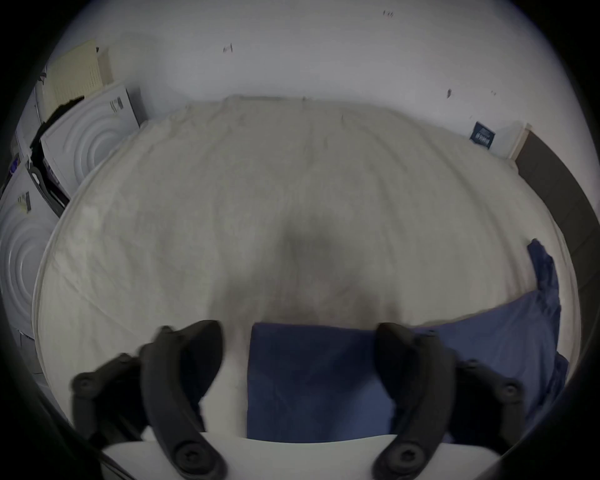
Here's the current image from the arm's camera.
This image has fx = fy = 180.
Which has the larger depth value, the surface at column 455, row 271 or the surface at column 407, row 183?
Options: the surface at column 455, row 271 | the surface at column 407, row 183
the surface at column 407, row 183

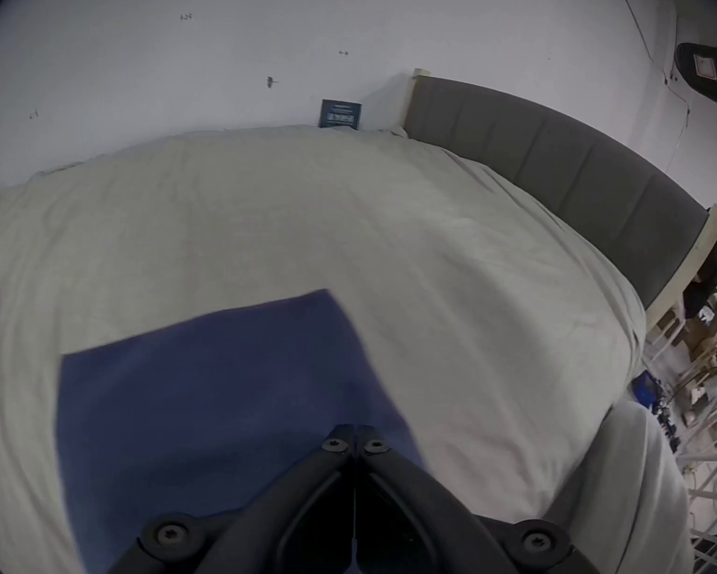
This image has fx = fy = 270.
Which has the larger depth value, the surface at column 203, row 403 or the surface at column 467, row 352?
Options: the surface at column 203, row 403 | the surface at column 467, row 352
the surface at column 467, row 352

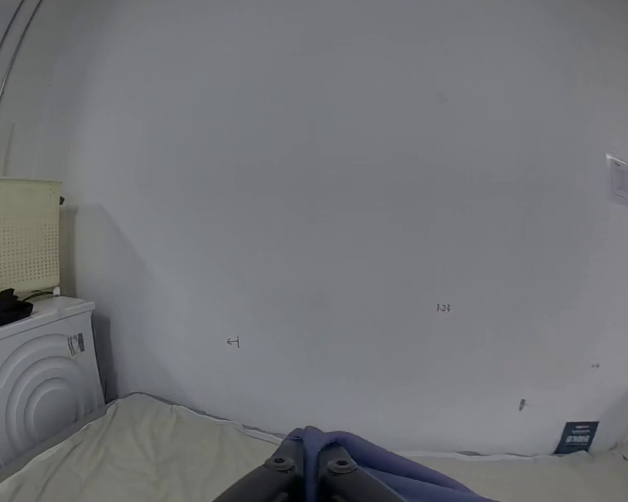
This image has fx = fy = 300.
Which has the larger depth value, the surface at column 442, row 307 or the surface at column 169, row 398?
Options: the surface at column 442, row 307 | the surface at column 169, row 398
the surface at column 169, row 398

